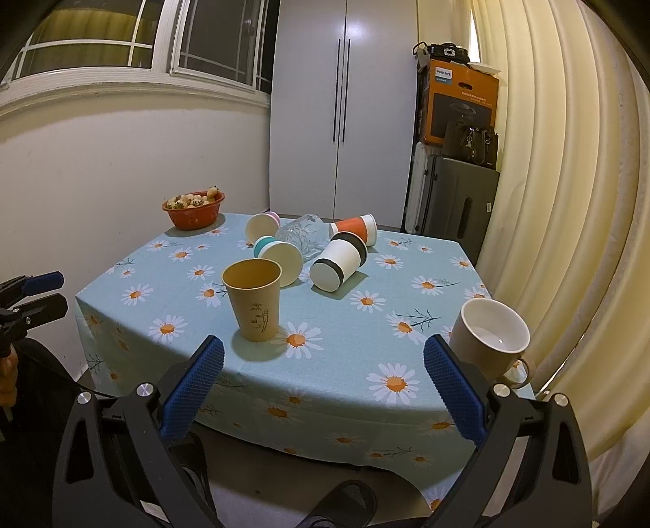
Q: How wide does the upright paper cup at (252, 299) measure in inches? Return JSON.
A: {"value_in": 2.2}
